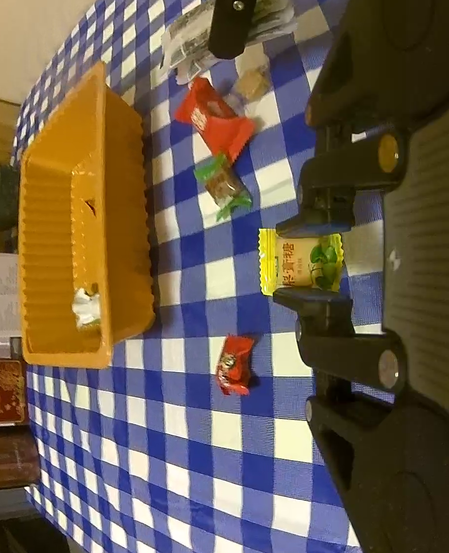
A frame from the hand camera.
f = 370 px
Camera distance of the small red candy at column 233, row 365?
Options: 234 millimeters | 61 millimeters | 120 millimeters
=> 234 millimeters
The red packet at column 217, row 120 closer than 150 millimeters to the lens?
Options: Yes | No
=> No
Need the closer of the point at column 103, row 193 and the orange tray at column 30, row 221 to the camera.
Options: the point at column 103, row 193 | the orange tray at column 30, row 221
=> the point at column 103, row 193
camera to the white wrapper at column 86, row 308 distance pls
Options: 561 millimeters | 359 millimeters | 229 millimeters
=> 359 millimeters
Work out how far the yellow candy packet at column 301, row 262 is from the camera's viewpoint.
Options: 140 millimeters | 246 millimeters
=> 140 millimeters
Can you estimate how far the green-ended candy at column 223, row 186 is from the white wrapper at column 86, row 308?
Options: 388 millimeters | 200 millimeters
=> 200 millimeters
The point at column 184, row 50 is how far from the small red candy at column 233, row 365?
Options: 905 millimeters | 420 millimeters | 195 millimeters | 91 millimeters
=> 195 millimeters
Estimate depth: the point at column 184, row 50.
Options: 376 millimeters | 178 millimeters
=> 178 millimeters
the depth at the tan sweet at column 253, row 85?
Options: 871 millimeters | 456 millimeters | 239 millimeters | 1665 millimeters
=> 239 millimeters
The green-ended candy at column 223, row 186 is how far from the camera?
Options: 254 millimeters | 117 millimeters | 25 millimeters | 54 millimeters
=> 254 millimeters
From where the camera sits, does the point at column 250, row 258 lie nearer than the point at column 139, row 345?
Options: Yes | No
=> Yes
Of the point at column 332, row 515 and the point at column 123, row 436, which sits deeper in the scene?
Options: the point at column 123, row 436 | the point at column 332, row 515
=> the point at column 123, row 436
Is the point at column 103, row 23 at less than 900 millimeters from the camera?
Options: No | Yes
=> Yes
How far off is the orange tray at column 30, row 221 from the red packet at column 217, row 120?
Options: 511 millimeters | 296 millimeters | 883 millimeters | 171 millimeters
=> 296 millimeters
